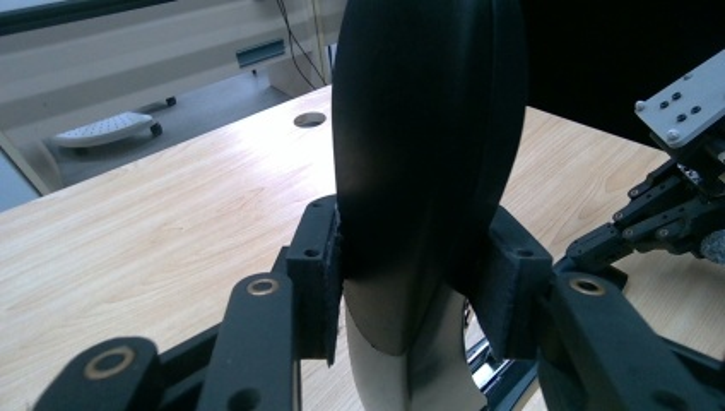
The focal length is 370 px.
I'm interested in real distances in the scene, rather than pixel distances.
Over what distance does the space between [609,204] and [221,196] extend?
0.42 meters

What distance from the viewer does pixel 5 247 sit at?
0.40 metres

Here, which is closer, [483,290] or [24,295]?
[483,290]

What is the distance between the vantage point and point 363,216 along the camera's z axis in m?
0.09

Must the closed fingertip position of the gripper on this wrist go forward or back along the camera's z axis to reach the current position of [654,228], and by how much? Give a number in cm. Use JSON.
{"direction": "forward", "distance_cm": 13.8}

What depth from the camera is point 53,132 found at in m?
1.21

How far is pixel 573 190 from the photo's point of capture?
40.0cm

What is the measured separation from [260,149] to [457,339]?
46.1 cm

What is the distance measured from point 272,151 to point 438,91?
46.5cm

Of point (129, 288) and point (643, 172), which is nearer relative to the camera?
point (129, 288)

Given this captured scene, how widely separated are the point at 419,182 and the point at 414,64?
2.1 centimetres

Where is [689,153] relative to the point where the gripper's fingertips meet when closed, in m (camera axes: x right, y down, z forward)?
(0.183, -0.038, 0.104)

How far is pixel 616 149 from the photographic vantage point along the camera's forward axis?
0.45m

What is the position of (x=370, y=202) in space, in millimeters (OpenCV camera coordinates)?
(2, -1, 83)

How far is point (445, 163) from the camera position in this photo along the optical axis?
0.07 metres

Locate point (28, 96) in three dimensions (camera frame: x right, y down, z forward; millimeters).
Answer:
(-1018, -330, 1119)

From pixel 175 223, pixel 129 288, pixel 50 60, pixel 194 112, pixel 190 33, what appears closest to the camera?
pixel 129 288

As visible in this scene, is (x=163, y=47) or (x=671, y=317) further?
(x=163, y=47)

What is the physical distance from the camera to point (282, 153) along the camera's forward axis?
0.50m

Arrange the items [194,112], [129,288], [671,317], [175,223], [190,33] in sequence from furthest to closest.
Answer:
[194,112]
[190,33]
[175,223]
[129,288]
[671,317]

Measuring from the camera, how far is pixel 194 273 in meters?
0.35

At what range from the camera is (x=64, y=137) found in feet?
5.43

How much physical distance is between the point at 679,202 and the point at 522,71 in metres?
0.27

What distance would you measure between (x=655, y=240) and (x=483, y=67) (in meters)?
0.27

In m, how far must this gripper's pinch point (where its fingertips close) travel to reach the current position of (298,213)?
0.30

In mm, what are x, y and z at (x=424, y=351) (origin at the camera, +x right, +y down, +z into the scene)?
(15, 35, 89)

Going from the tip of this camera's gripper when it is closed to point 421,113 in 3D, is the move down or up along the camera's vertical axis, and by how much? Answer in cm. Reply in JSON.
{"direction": "up", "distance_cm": 2.4}
